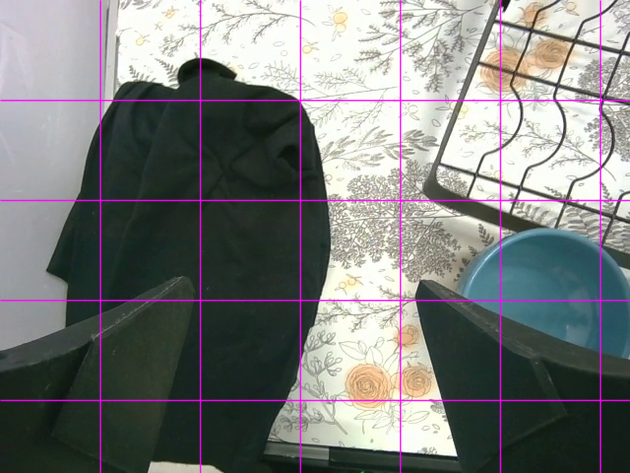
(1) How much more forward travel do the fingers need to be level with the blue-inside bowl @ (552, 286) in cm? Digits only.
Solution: 7.3
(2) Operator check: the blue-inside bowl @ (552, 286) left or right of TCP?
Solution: right
